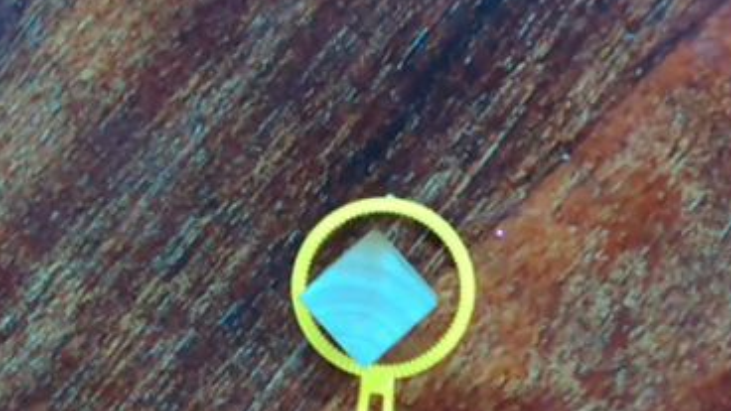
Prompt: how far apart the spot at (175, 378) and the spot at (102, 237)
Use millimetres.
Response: 54 millimetres

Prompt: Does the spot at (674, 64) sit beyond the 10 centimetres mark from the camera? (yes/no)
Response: yes

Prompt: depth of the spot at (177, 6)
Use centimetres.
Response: 31.0 centimetres

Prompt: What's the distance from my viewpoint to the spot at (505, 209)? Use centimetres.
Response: 29.9 centimetres

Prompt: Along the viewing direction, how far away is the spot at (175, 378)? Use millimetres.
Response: 304 millimetres

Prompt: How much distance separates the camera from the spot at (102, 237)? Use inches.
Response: 12.1 inches

